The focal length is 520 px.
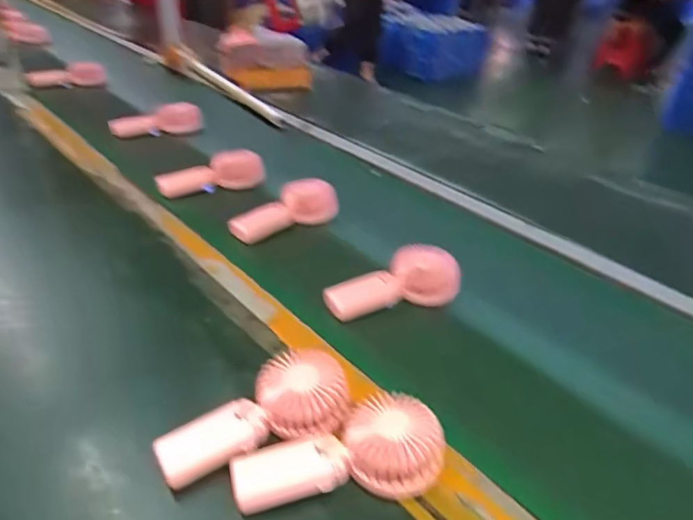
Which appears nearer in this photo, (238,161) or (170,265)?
(170,265)

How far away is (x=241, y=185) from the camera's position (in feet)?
3.031

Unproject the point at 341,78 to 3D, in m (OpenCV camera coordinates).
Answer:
(-0.013, -0.535, 1.522)

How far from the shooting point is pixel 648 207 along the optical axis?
0.934 meters

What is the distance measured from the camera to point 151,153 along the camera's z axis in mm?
1125

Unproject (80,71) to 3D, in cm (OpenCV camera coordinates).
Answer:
(-68.6, -48.7, 132.9)

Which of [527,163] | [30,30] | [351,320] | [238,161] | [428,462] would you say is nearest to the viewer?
[428,462]

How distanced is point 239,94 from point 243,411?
40.19 inches

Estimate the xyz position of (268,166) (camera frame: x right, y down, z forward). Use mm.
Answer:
(-169, -203, 1116)

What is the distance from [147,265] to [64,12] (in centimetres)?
183.4

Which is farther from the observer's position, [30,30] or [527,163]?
[30,30]

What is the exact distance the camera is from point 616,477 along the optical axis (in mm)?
487

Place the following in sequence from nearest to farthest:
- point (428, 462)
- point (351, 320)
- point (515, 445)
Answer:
point (428, 462) → point (515, 445) → point (351, 320)

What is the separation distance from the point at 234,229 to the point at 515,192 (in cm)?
58.8

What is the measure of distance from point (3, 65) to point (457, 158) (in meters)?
1.121

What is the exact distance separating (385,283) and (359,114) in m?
0.936

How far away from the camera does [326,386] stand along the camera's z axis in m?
0.491

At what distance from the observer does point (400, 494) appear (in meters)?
0.435

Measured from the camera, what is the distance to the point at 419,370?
22.92 inches

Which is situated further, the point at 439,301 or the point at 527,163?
the point at 527,163

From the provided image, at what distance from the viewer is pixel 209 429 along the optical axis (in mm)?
465

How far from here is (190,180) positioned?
2.983 feet

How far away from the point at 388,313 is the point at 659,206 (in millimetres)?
599
